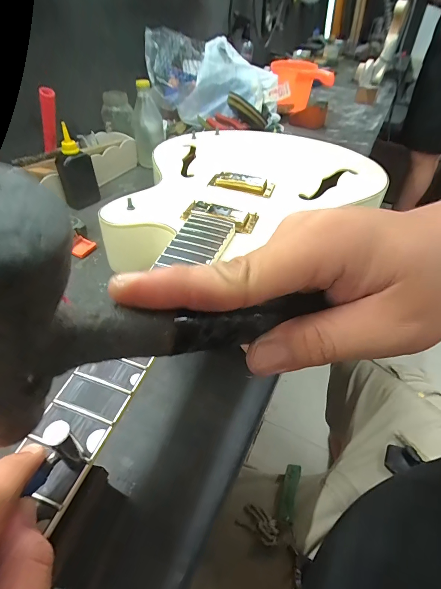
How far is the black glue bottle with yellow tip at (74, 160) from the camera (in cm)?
58.9
